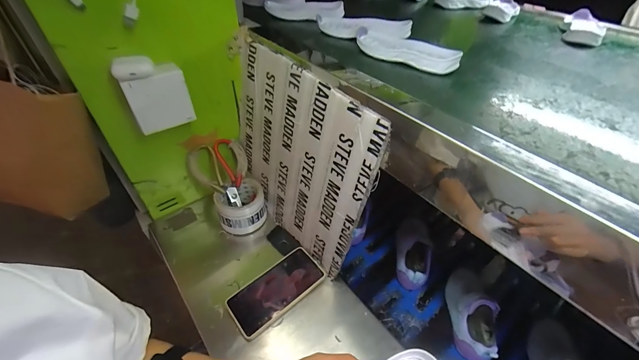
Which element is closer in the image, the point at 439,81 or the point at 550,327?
the point at 439,81

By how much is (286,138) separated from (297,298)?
27.7 centimetres

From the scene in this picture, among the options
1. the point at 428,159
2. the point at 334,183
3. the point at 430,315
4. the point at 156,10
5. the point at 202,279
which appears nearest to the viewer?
the point at 428,159

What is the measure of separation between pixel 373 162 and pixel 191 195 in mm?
462

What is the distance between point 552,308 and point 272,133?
0.584 meters

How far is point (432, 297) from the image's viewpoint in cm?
55.4

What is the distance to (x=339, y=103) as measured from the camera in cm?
36.9

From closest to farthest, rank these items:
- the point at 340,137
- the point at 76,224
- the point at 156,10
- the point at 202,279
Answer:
the point at 340,137
the point at 156,10
the point at 76,224
the point at 202,279

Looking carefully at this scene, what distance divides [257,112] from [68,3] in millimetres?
287

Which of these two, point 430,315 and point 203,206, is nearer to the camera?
point 430,315

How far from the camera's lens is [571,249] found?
1.371 feet

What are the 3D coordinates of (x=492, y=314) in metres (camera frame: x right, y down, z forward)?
(0.284, 0.220, 0.462)

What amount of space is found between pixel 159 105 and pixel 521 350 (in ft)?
2.364

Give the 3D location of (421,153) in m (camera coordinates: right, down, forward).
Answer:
(0.116, -0.031, 0.321)

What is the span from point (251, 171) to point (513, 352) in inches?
23.38

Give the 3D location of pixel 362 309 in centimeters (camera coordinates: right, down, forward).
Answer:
(7.5, 22.8, 49.4)

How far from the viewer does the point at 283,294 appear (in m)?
0.486

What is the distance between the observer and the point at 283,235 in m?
0.590

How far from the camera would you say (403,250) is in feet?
1.854

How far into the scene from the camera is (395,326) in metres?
0.509

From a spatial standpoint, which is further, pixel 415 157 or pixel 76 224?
pixel 76 224

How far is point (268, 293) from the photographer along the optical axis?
48.7 cm

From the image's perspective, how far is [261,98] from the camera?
51.8 centimetres
